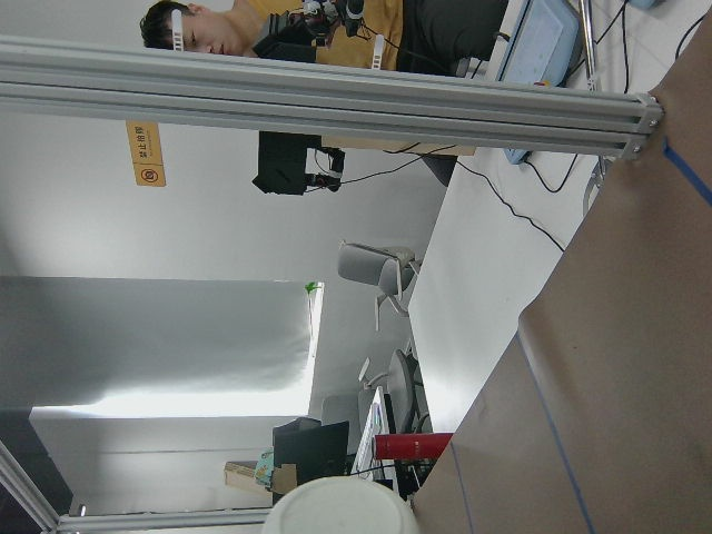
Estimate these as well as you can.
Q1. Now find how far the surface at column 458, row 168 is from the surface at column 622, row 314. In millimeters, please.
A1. Close to 880 millimeters.

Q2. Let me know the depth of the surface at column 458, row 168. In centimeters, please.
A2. 142.2 centimeters, roughly.

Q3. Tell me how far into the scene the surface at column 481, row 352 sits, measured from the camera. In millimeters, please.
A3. The depth is 1247 millimeters.

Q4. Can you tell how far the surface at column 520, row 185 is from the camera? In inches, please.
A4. Roughly 42.4 inches.

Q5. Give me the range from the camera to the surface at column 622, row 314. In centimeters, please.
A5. Its depth is about 60.5 centimeters.

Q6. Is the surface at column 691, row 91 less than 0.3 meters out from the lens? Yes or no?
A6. no

